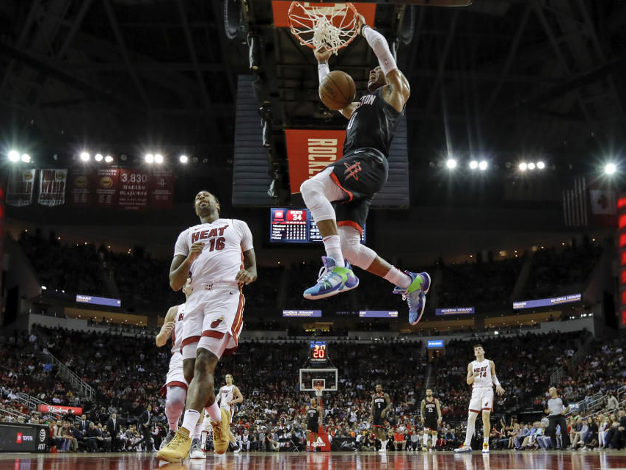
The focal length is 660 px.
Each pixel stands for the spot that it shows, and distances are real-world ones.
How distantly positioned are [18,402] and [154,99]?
17445 mm

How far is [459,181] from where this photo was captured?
43.6 metres

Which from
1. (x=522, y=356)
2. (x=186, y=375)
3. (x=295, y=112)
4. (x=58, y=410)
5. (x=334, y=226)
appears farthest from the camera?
(x=522, y=356)

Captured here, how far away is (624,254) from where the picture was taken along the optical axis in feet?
131

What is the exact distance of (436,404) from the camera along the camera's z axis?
1772 centimetres

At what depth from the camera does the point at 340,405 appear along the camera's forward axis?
34728 millimetres

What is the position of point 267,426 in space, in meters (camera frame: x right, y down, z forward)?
(-1.99, 8.39, 28.92)

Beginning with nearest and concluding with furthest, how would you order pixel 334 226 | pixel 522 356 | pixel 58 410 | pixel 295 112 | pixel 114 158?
pixel 334 226
pixel 295 112
pixel 58 410
pixel 114 158
pixel 522 356

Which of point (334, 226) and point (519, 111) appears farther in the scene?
point (519, 111)

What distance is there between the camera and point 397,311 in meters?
47.0

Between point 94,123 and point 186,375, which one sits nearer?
point 186,375

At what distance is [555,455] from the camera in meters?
9.79

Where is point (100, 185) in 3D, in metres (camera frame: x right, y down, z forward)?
(-10.39, -2.43, 32.45)

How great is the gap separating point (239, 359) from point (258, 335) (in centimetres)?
666

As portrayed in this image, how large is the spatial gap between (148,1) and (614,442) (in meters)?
24.3

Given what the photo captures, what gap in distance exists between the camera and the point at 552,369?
37.4 meters

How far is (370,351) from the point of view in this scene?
146ft

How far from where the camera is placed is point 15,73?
91.7 feet

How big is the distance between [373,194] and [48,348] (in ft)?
116

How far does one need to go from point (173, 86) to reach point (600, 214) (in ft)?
79.2

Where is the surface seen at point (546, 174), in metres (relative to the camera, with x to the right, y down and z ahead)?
(12.57, -3.26, 35.24)

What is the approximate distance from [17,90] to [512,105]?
75.4 feet

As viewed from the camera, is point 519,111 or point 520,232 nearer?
point 519,111
